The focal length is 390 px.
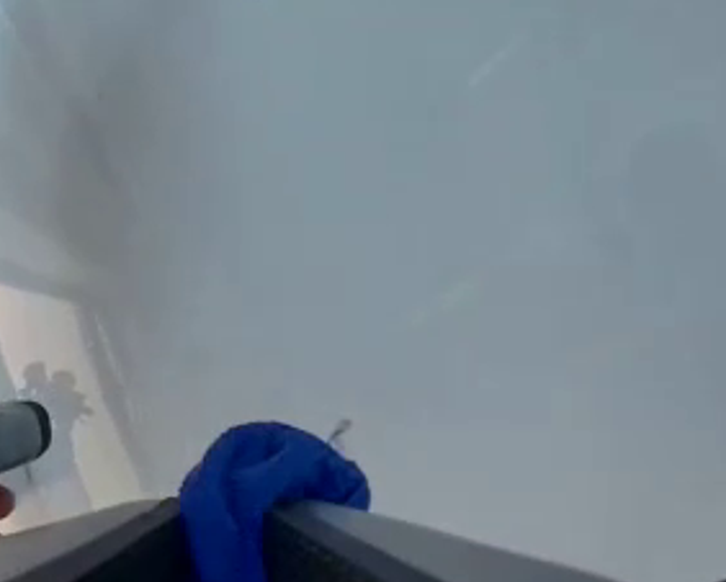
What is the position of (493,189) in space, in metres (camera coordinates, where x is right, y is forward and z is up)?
(0.063, 0.193, 0.048)

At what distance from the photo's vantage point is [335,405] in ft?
0.737

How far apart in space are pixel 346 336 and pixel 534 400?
0.102m

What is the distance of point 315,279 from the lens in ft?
0.715

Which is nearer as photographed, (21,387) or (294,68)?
(294,68)

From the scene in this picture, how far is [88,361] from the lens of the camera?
0.888 feet

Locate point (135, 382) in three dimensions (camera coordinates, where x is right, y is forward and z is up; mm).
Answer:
(-172, 260, -73)

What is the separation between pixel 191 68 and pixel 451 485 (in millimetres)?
295

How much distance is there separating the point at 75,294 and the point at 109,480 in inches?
7.17

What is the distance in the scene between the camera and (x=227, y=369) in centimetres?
23.8

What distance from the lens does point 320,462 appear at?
10.6cm

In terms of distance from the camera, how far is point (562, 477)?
20.1 cm

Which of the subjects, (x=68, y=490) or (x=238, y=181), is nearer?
(x=238, y=181)

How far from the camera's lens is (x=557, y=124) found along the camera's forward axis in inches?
7.19

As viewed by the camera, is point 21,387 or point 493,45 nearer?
point 493,45

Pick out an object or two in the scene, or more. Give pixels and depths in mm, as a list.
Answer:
- small bunched blue cloth (274, 475): 97 mm

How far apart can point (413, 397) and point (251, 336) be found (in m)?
0.101

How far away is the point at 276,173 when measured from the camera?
0.214 metres
